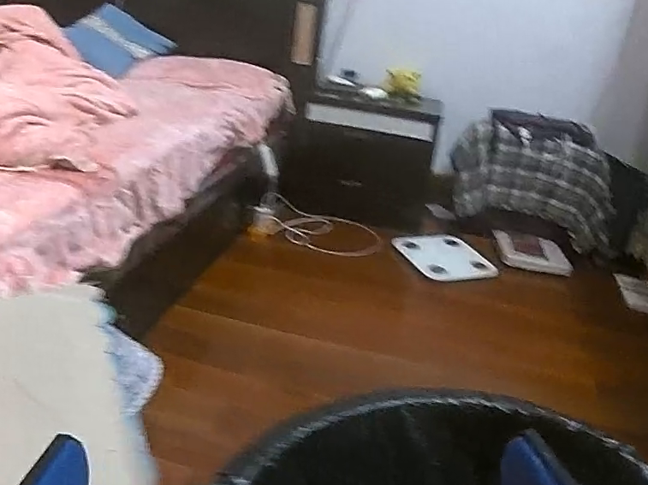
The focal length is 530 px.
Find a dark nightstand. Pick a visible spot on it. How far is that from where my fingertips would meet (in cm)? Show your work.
Where the fingertips would meet: pixel (293, 424), depth ≈ 13.1 cm
Dark nightstand: pixel (359, 157), depth ≈ 184.5 cm
Forward = object depth - fingertip depth = 184.5 - 13.1 = 171.4 cm
Right of the fingertips ≈ 23.2 cm
Down from the fingertips ≈ -50.1 cm
Total distance = √(forward² + right² + down²) = √(171.4² + 23.2² + (-50.1)²) = 180.1 cm
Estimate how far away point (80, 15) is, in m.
2.153
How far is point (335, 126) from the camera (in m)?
1.817
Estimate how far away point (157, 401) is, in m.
1.068
